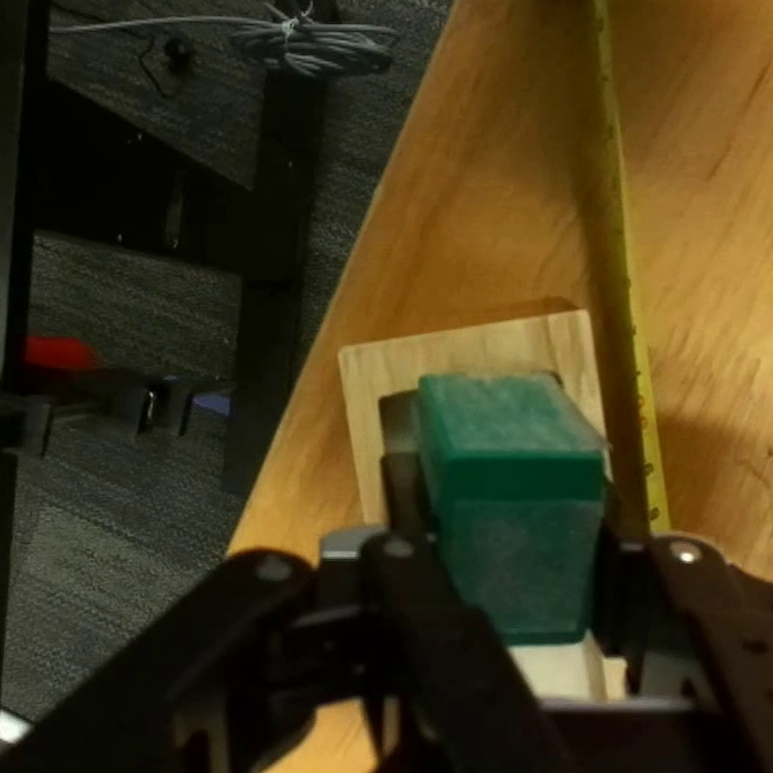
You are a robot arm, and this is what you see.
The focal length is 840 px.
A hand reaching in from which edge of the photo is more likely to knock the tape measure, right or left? Right.
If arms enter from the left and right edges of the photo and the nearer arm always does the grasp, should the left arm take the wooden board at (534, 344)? No.
